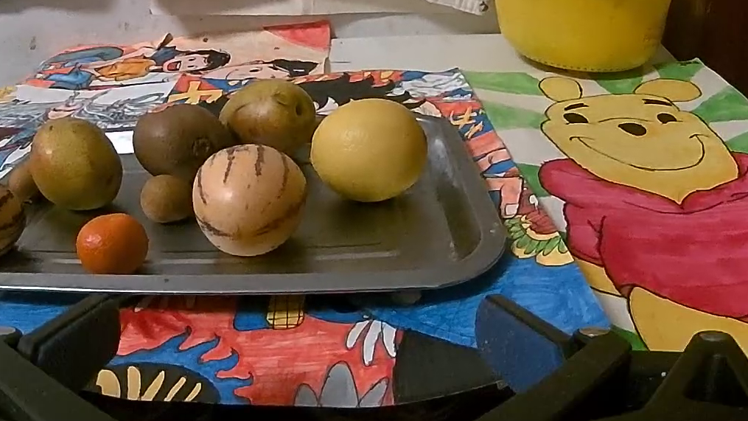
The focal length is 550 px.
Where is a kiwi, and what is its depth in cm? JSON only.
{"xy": [174, 138], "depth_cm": 31.7}
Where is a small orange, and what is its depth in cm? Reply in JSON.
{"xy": [113, 242], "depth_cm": 23.9}
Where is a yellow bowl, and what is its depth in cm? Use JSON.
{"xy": [592, 22], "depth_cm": 41.3}
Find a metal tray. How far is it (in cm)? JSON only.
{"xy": [440, 235], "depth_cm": 25.7}
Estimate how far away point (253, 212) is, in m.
0.236
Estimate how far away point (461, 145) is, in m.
0.320
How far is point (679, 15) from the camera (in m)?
0.456
